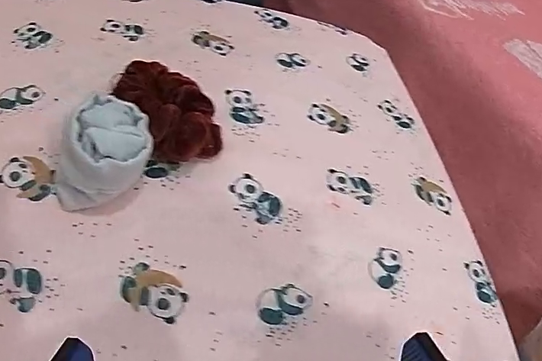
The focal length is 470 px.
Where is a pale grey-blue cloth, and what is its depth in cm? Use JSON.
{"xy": [108, 143], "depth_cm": 22.0}
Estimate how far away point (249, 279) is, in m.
0.255
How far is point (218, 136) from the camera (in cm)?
29.0
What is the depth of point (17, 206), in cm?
23.7
